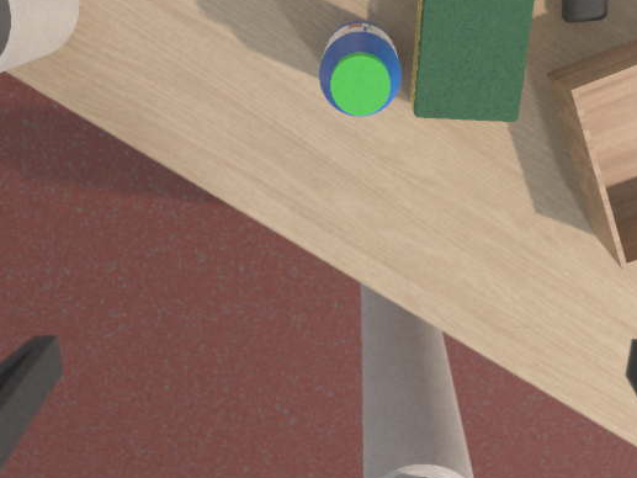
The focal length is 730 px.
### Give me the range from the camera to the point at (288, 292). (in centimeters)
about 130.5 cm

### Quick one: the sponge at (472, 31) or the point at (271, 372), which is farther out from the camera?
the point at (271, 372)

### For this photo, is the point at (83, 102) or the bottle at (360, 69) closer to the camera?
the bottle at (360, 69)

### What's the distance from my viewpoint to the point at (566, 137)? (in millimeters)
about 465 mm

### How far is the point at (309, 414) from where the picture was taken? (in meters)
about 1.404 m

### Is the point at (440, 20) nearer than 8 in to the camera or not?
no

